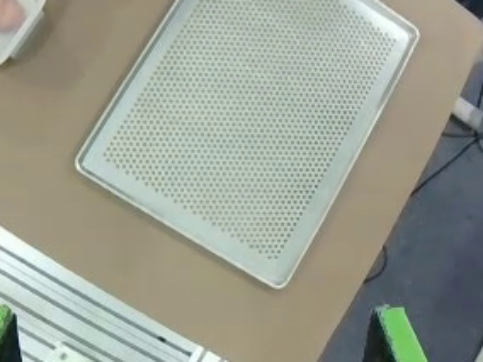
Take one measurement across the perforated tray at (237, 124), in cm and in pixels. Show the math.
Physical size ≈ 30.1 cm
Opposite edges: (153, 38), (352, 160)
Apparent size = sqrt((352 - 153)^2 + (160 - 38)^2) = 233 px
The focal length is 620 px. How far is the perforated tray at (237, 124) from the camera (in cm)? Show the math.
Depth = focal length * physical size / apparent size = 620 * 30.1 / 233 = 80.1 cm
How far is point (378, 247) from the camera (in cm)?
79.4
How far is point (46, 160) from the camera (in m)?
0.75
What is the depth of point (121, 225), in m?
0.75
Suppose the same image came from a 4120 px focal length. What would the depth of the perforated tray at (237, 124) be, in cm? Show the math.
Depth = focal length * physical size / apparent size = 4120 * 30.1 / 233 = 532.2 cm
